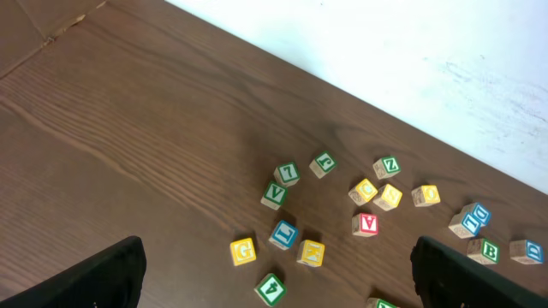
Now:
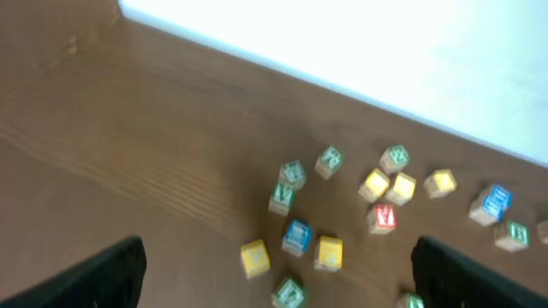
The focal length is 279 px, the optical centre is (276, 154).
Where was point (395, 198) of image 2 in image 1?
[381, 203]
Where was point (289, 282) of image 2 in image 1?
[272, 276]
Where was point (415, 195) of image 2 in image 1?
[401, 203]
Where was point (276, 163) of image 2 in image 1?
[272, 160]
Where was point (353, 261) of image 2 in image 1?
[333, 260]
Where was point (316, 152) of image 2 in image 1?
[312, 152]
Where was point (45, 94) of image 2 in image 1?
[53, 66]
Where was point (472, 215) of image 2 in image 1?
[451, 227]
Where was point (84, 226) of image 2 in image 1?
[87, 204]
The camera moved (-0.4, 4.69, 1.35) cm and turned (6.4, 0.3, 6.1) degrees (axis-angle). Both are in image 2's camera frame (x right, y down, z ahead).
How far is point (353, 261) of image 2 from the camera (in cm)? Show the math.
In image 1: (333, 260)
Lens distortion: small
Corrected for the turn = (333, 260) rotated by (-6.4, -0.3, -6.1) degrees = (347, 290)
Parallax in y = 290 - 261 = 29 px
Pixels from centre = 290 - 154 = 136 px
Depth = (focal length * move down - pixels from centre * move ahead) / parallax = (279 * 4.69 - 136 * 1.35) / 29 = (1308.51 - 183.6) / 29 = 1124.91 / 29 = 38.8 cm
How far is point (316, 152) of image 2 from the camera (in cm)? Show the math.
In image 1: (312, 152)
Lens distortion: small
Corrected for the turn = (312, 152) rotated by (-6.4, -0.3, -6.1) degrees = (312, 179)
Parallax in y = 179 - 152 = 27 px
Pixels from centre = 179 - 154 = 25 px
Depth = (focal length * move down - pixels from centre * move ahead) / parallax = (279 * 4.69 - 25 * 1.35) / 27 = (1308.51 - 33.75) / 27 = 1274.76 / 27 = 47.2 cm
